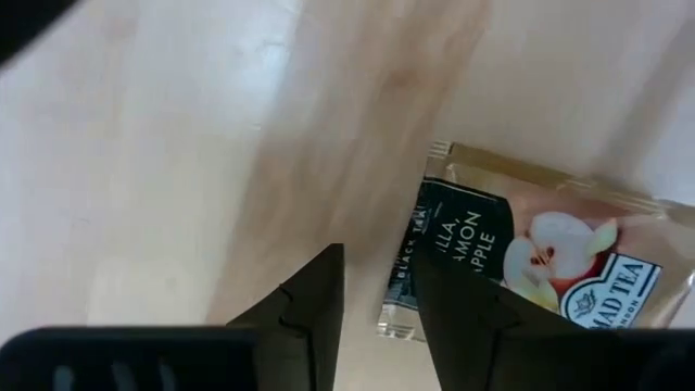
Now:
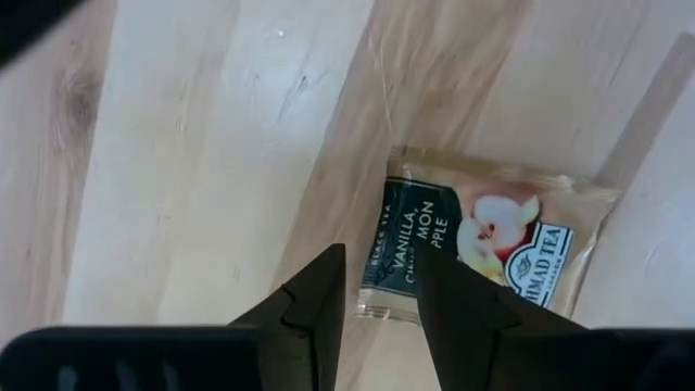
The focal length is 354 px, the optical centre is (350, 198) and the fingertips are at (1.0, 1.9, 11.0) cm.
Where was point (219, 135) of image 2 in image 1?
[140, 120]
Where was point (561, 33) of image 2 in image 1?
out of view
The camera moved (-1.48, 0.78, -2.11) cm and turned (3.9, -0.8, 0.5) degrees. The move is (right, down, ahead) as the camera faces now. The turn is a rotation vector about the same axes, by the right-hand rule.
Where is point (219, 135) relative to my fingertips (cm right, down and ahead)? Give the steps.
Same point in image 1: (140, 120)
Lens distortion: small
With the camera's turn undone = (140, 120) rotated by (-3.9, 0.8, -0.5) degrees = (149, 147)
Disparity in x = 149 - 219 = -70 px
Pixels from centre = 149 - 350 = -201 px
Depth = (focal length * move right - pixels from centre * move ahead) / disparity = (354 * (-1.48) - (-201) * (-2.11)) / (-70) = (-523.92 - 424.11) / (-70) = -948.03 / (-70) = 13.5 cm
Right of the camera = (x - centre x) * depth / focal length = (219 - 350) * 13.5 / 354 = -5.0 cm
Down from the camera = (y - centre y) * depth / focal length = (135 - 198) * 13.5 / 354 = -2.4 cm
From the fingertips = (right, down, depth) - fingertips = (-5.0, -2.4, 13.5) - (1.0, 1.9, 11.0) = (-6.0, -4.3, 2.5) cm
Would closing now pinch that exact spot? no
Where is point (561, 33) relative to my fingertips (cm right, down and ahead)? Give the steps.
Same point in image 1: out of view, so can't triangulate
Estimated depth ~ 10.9 cm
Right of the camera ~ 6.6 cm
Down from the camera ~ -5.2 cm
From the fingertips = (right, down, depth) - fingertips = (6.6, -5.2, 10.9) - (1.0, 1.9, 11.0) = (5.6, -7.1, -0.1) cm
Would closing now pinch that exact spot? no
